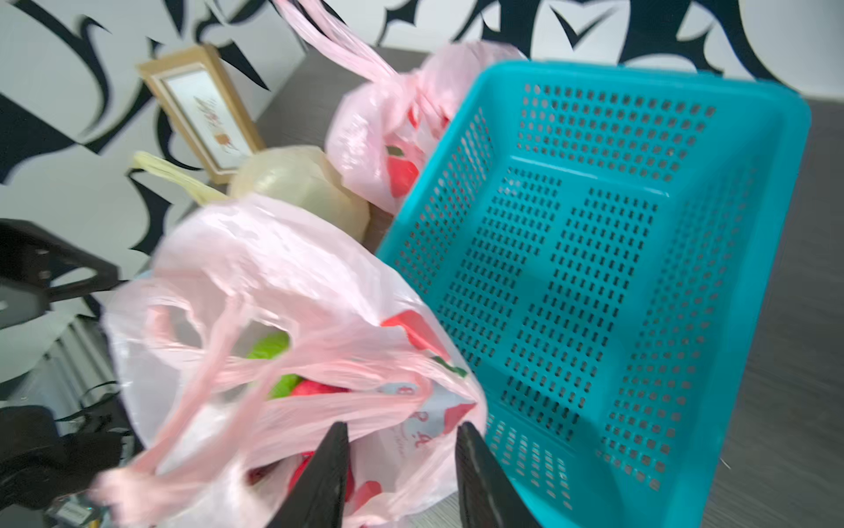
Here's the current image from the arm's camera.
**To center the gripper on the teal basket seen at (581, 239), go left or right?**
right

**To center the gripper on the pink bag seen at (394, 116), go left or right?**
left

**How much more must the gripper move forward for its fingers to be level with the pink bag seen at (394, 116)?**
31.4 centimetres

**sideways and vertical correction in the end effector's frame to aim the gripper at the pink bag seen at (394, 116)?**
2.3 centimetres left, 7.9 centimetres up

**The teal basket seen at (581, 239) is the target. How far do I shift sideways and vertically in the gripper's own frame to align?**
18.9 centimetres right, 3.6 centimetres down

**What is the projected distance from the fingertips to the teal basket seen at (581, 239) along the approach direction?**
24.9 centimetres

